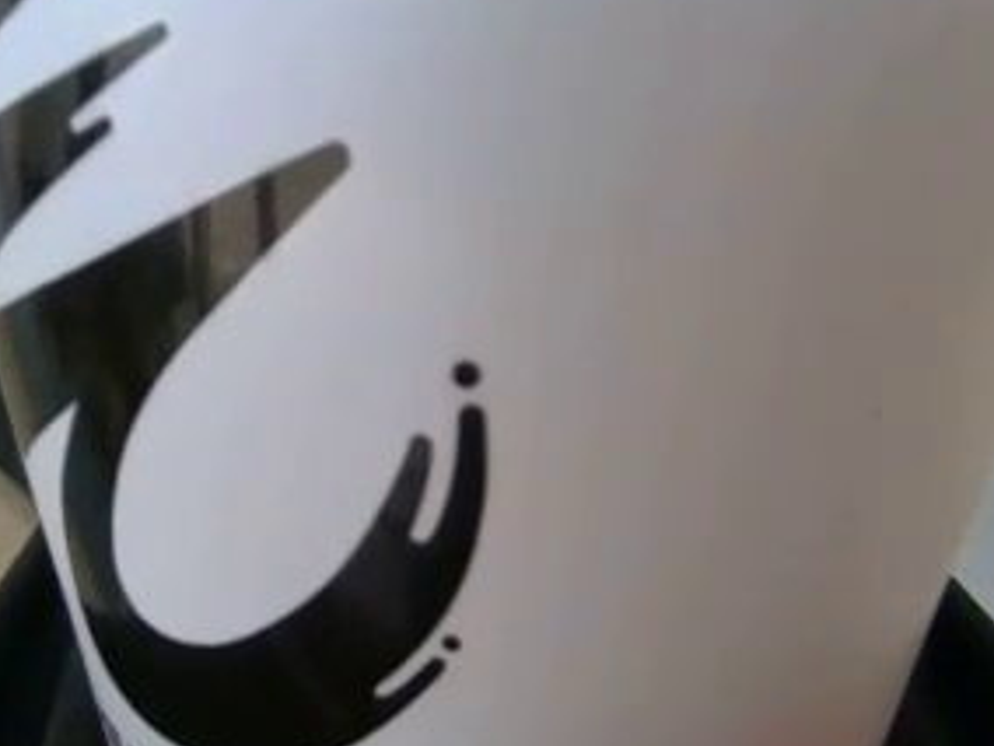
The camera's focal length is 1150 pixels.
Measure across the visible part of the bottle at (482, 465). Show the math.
True span ≈ 6.0 cm
Opposite edges: (26, 465), (992, 465)
Span in pixels = 992 − 26 = 966 px
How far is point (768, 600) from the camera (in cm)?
6.5
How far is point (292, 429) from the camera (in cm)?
6.2
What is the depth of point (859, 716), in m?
0.075
